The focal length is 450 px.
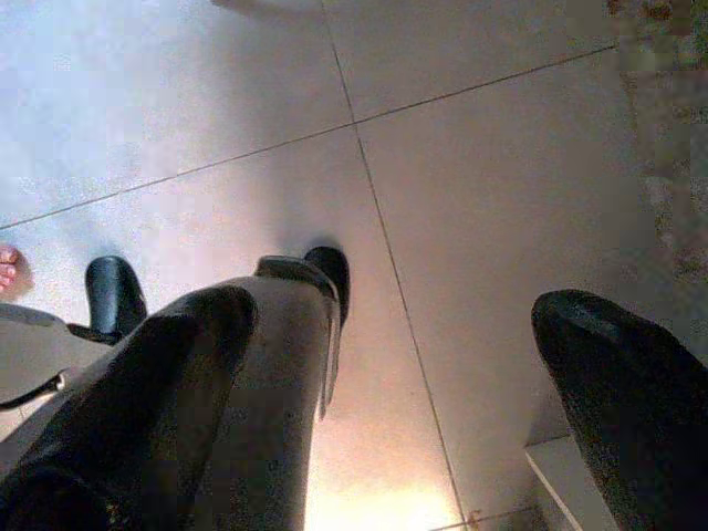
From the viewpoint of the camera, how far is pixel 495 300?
62.0 centimetres

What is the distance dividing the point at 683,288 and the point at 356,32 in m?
0.572

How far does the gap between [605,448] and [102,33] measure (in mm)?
730

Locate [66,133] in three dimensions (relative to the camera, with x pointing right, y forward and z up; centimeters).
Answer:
(-39.3, 61.3, 17.5)

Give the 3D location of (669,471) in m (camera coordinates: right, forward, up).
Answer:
(0.043, 0.061, -0.029)

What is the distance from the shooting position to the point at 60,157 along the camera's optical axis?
61.6 cm

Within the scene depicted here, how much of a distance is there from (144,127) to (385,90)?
13.06 inches

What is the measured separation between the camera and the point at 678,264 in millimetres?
621

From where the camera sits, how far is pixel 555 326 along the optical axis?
0.088 metres

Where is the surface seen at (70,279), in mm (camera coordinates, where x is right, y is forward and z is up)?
(-395, 624, -26)

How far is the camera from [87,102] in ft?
1.997

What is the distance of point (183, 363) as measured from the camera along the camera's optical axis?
0.226 ft

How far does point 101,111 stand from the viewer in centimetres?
60.9

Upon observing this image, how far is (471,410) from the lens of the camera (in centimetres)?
63.5

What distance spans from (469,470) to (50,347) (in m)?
0.551

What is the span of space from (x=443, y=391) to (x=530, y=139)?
0.367 meters

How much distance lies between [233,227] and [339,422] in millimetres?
312

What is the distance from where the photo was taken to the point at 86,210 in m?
0.618
